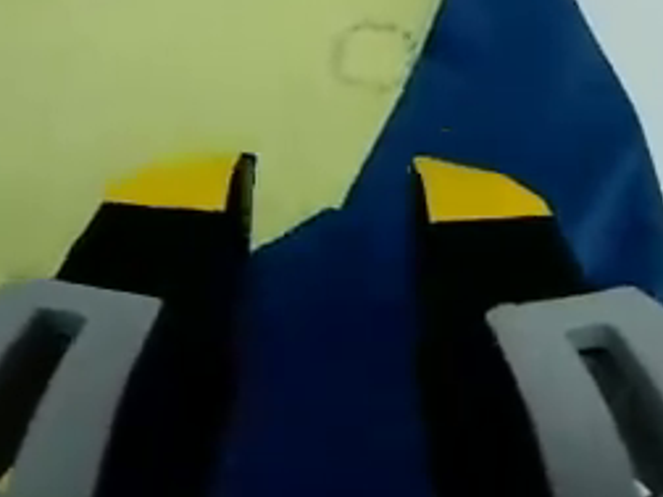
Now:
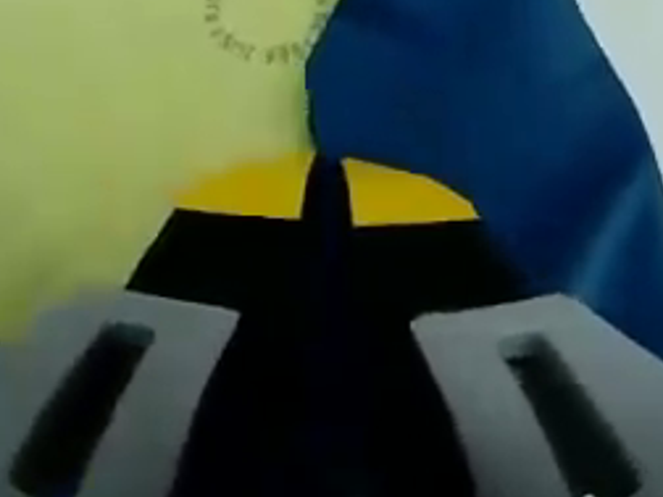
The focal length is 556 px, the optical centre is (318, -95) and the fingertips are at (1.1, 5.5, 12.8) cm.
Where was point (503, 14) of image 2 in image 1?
[534, 44]
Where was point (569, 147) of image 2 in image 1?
[579, 134]
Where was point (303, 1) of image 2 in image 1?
[397, 51]
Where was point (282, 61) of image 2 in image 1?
[383, 95]
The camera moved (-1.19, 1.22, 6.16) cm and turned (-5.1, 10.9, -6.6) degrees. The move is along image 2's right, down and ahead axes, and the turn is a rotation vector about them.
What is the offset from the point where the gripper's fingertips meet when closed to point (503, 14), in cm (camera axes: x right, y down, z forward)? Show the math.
Match in image 1: (534, 44)
Lens distortion: too large to triangulate
Depth ~ 13.8 cm
Right of the camera ~ 4.9 cm
Down from the camera ~ 2.9 cm
From the fingertips = (right, down, depth) - fingertips = (4.9, 2.9, 13.8) - (1.1, 5.5, 12.8) = (3.8, -2.6, 1.0) cm
Would the fingertips close on that exact spot? no
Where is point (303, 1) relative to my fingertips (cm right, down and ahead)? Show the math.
Match in image 1: (397, 51)
Lens distortion: too large to triangulate
Depth ~ 15.1 cm
Right of the camera = (x - centre x) * depth / focal length = (303 - 318) * 15.1 / 556 = -0.4 cm
Down from the camera = (y - centre y) * depth / focal length = (1 - (-95)) * 15.1 / 556 = 2.6 cm
From the fingertips = (right, down, depth) - fingertips = (-0.4, 2.6, 15.1) - (1.1, 5.5, 12.8) = (-1.5, -2.9, 2.3) cm
Would the fingertips close on that exact spot? no
